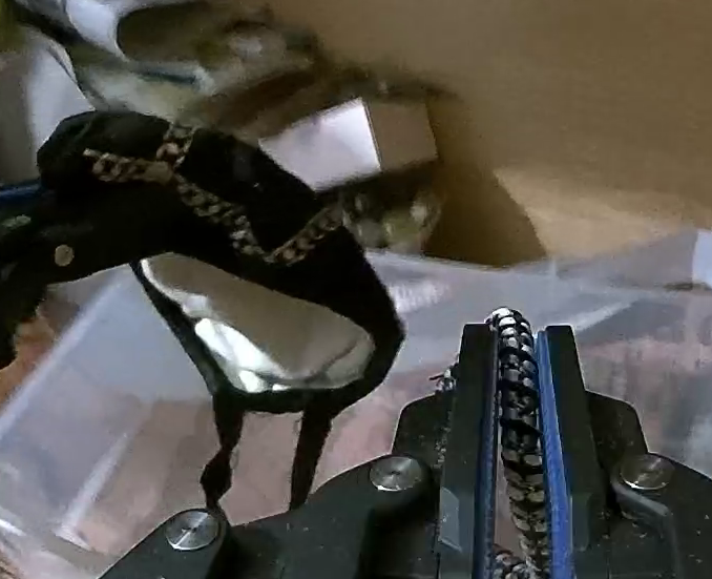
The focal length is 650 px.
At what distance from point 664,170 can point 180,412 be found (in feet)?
0.89

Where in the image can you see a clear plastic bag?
(688,261)

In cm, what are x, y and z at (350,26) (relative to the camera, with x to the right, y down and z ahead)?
(-0.8, -15.2, 36.0)

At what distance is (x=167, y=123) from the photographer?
161 millimetres

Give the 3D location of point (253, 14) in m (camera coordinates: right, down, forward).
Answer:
(-0.070, -0.166, 0.377)

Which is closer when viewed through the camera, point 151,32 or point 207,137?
point 207,137

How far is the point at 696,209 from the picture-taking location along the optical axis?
309mm

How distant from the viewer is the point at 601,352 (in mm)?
297

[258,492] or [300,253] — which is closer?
[300,253]

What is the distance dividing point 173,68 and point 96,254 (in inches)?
8.08

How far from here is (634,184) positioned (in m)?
0.32

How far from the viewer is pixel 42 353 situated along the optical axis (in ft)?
1.09

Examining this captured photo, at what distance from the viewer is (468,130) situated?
35.8 cm

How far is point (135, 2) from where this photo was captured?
0.942 feet

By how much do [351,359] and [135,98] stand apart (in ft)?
0.65

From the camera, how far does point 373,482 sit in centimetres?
8.2

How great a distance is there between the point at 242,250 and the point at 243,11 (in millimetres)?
257

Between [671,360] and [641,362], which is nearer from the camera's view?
[671,360]
